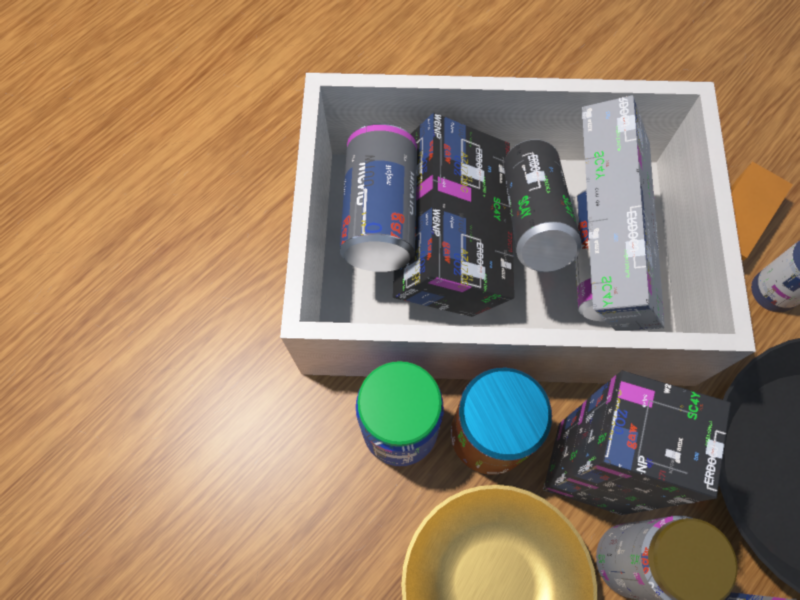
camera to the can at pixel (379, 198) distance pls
585 mm
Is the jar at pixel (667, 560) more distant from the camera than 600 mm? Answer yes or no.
no
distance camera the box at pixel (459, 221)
619 mm
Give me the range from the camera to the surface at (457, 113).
669 mm
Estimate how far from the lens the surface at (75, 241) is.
714 mm
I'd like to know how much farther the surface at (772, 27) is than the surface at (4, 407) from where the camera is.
155 mm
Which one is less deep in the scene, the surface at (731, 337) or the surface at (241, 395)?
the surface at (731, 337)
